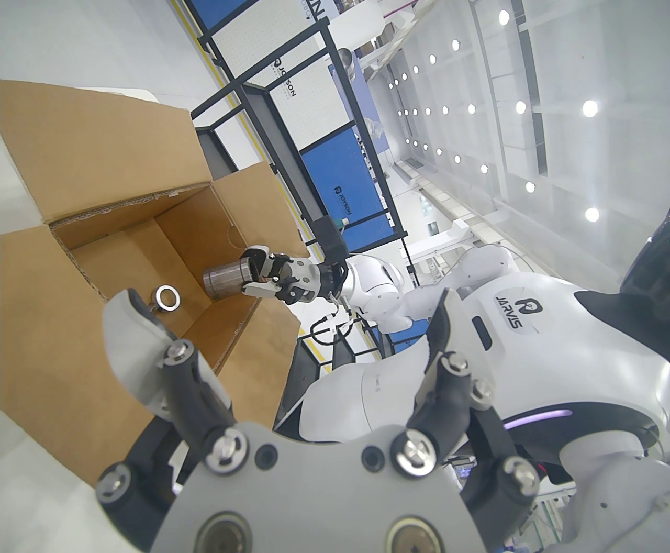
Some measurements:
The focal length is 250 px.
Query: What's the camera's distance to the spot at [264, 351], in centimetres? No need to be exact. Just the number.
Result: 43
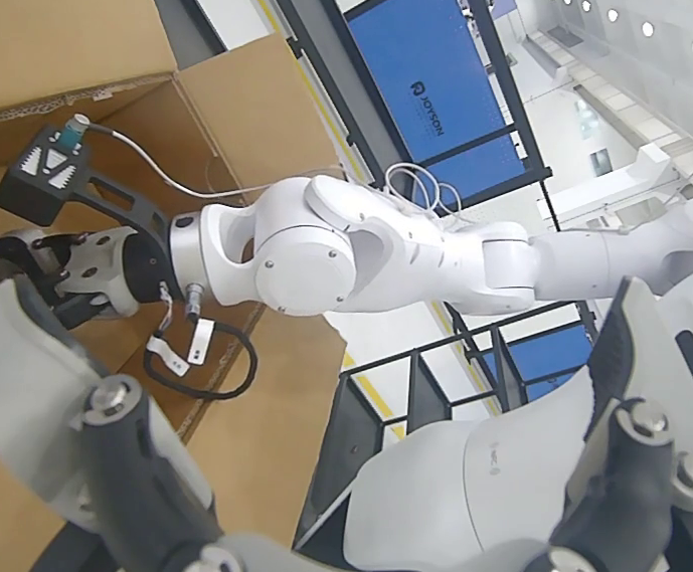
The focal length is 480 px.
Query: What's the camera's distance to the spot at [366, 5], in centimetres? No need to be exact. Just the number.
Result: 277
